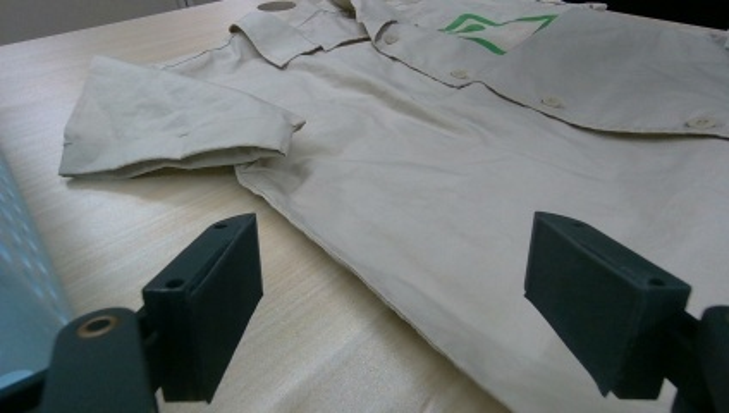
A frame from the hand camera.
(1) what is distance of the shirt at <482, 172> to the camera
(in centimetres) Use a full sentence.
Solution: Seen from the camera, the shirt at <482, 172> lies at a depth of 21 cm.
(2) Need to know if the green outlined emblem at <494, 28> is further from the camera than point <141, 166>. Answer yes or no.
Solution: Yes
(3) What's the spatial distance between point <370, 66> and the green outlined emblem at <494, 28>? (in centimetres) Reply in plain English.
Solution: Straight-line distance, point <370, 66> to the green outlined emblem at <494, 28>: 17 cm.
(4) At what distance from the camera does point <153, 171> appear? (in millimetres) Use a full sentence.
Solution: The camera is separated from point <153, 171> by 210 mm.
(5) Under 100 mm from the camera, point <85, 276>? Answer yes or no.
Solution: No
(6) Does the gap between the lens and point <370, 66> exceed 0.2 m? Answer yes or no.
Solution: Yes
